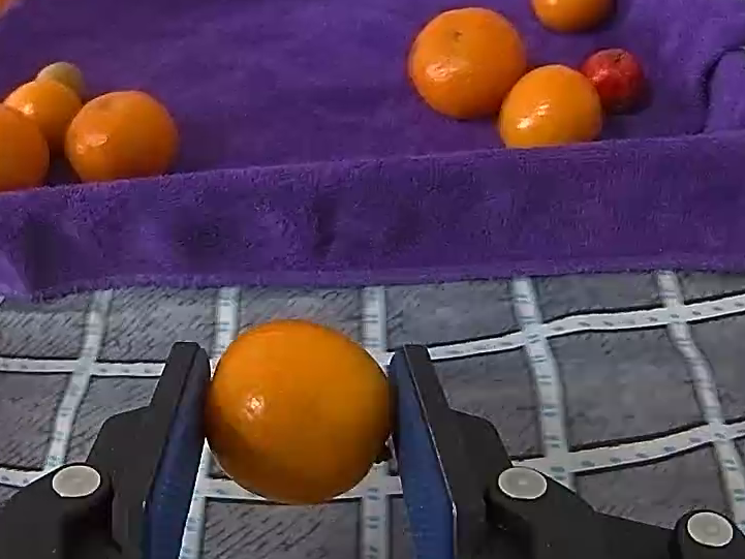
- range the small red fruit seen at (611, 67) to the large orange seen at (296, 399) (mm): 173
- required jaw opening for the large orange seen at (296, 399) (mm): 32
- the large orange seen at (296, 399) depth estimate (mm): 101
